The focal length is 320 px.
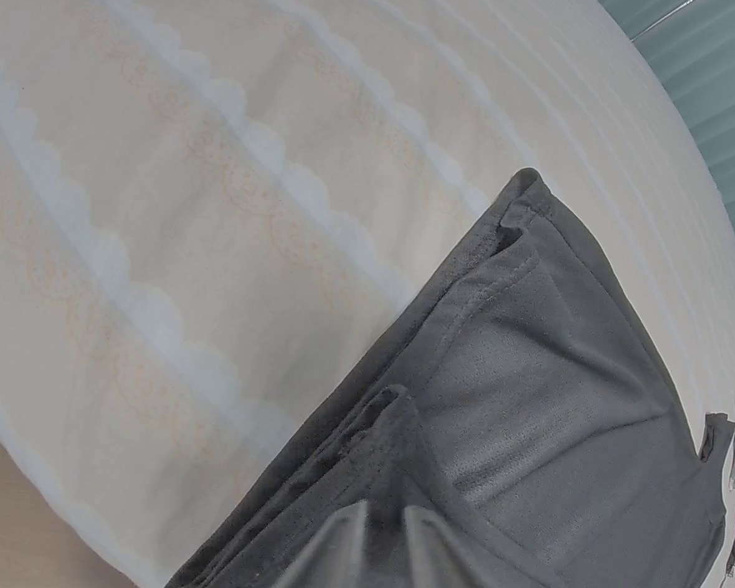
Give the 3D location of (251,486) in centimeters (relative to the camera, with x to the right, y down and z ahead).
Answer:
(-4.3, 6.7, 9.9)

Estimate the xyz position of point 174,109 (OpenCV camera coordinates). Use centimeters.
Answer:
(-8.3, -8.2, 12.1)

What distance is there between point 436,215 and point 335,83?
87mm

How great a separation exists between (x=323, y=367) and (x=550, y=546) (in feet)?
0.552

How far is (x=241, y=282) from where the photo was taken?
0.384 ft

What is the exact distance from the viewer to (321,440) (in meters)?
0.111

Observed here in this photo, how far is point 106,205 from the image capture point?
0.103 metres

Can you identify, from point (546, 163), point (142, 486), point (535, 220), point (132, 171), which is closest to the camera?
point (142, 486)

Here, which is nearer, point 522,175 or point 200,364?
point 200,364

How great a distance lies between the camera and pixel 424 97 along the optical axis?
7.09 inches

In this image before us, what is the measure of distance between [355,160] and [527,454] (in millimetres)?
168

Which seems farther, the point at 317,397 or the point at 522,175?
the point at 522,175

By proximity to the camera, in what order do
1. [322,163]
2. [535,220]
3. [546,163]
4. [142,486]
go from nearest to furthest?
1. [142,486]
2. [322,163]
3. [535,220]
4. [546,163]

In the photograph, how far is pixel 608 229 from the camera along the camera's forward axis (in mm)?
231

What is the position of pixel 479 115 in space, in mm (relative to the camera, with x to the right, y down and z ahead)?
(72, -120, 197)

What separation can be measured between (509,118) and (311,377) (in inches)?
8.70

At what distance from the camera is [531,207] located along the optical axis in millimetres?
178

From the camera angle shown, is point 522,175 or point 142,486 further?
point 522,175

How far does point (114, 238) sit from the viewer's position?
102 millimetres

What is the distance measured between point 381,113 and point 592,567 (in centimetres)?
30.4

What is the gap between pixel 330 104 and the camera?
0.152 meters

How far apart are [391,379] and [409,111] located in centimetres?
14.5

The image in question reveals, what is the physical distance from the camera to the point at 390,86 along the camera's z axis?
0.172 metres
